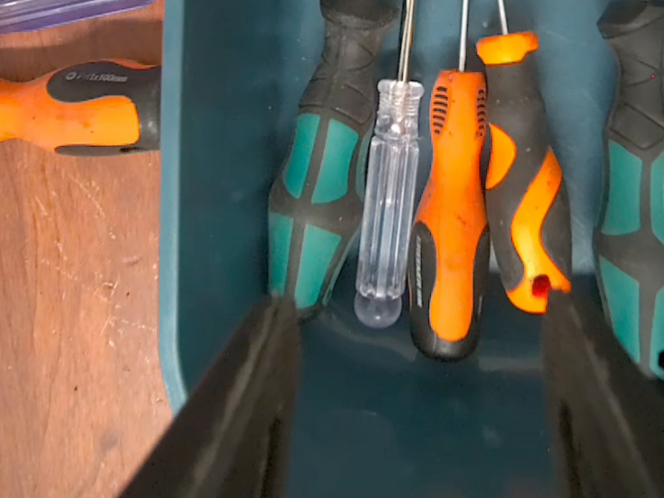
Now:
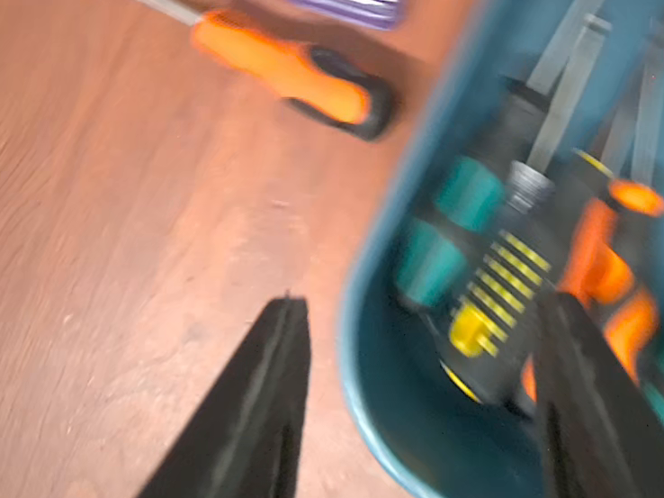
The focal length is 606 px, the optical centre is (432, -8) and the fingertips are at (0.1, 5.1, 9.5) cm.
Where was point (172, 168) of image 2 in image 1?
out of view
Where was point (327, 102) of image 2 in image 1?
[95, 132]
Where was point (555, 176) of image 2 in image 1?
[419, 75]
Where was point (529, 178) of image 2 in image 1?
[401, 96]
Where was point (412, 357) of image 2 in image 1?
[335, 352]
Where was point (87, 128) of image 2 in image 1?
out of view
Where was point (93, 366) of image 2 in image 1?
out of view
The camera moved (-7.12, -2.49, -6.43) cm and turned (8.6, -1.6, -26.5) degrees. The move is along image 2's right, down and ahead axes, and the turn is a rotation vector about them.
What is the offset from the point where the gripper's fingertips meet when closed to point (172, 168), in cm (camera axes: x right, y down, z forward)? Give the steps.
Same point in image 1: out of view, so can't triangulate
Estimated depth ≈ 28.5 cm
Right of the camera ≈ -12.2 cm
Down from the camera ≈ 7.7 cm
From the fingertips = (right, down, depth) - fingertips = (-12.2, 7.7, 28.5) - (0.1, 5.1, 9.5) = (-12.3, 2.6, 19.0) cm
Is that point where the fingertips would close? no
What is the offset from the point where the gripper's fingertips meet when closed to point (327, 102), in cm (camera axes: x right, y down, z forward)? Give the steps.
Same point in image 1: (95, 132)
Lens distortion: small
Corrected for the turn = (95, 132) rotated by (-8.6, 1.6, 26.5) degrees = (60, 59)
Shift in x = 60 - 327 = -267 px
Pixels from centre = 60 - 432 = -372 px
Depth = (focal length * move right - pixels from centre * move ahead) / shift = (606 * (-7.12) - (-372) * (-6.43)) / (-267) = (-4314.72 - 2391.96) / (-267) = -6706.68 / (-267) = 25.1 cm
Right of the camera ≈ -4.4 cm
Down from the camera ≈ 4.2 cm
From the fingertips = (right, down, depth) - fingertips = (-4.4, 4.2, 25.1) - (0.1, 5.1, 9.5) = (-4.5, -0.9, 15.6) cm
Is that point where the fingertips would close? no
